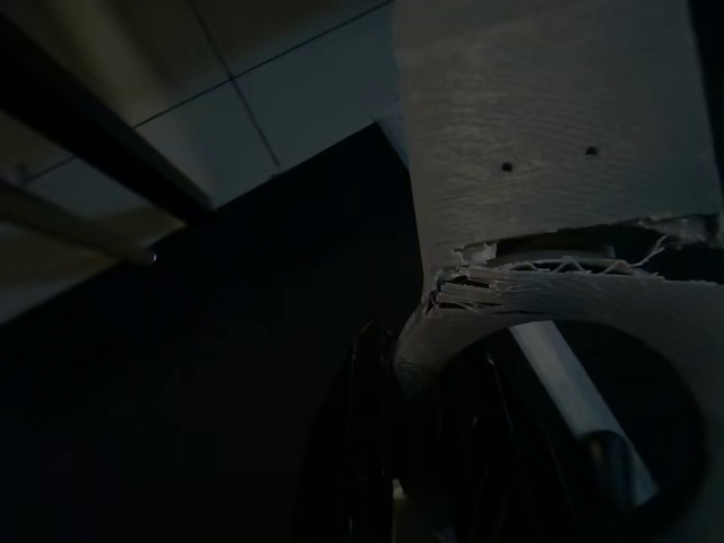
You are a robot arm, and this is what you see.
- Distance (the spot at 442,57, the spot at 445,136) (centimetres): 1.3
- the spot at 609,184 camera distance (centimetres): 6.9
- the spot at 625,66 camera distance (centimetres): 6.9
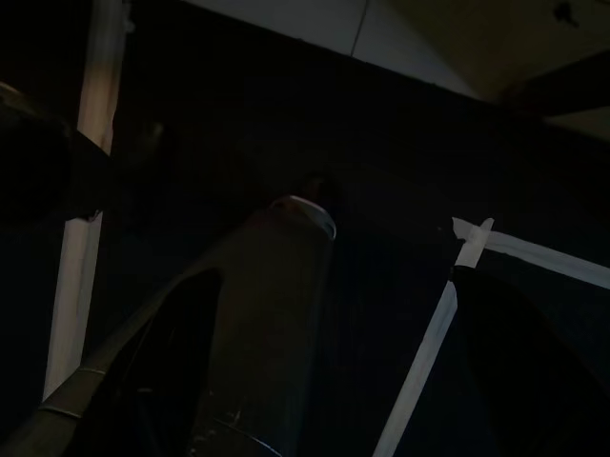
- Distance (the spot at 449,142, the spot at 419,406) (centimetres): 42.9
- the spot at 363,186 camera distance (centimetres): 57.9
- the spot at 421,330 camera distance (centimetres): 61.5
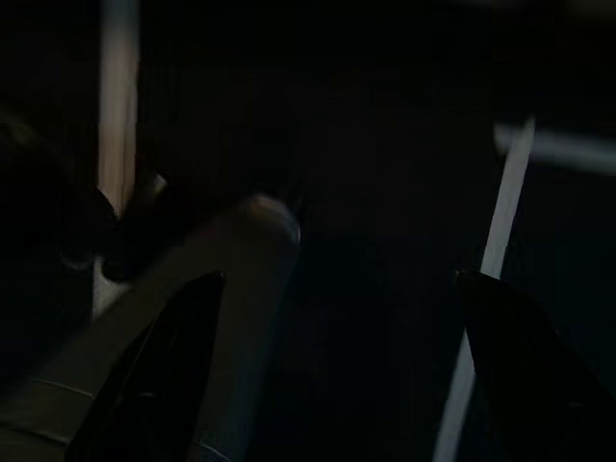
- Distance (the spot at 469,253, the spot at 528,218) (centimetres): 10.2
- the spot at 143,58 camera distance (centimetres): 57.4
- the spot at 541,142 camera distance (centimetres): 57.7
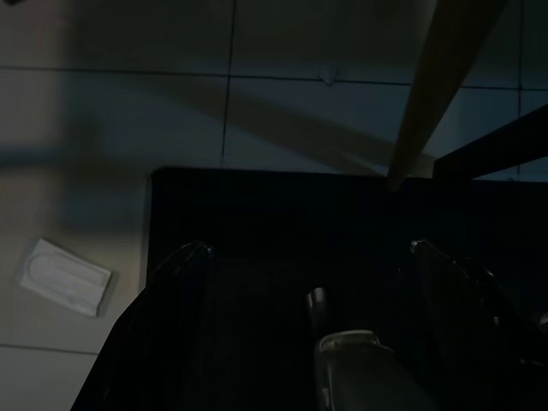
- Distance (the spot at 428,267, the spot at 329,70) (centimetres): 63.2
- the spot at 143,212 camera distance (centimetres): 64.9
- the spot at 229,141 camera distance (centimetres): 66.2
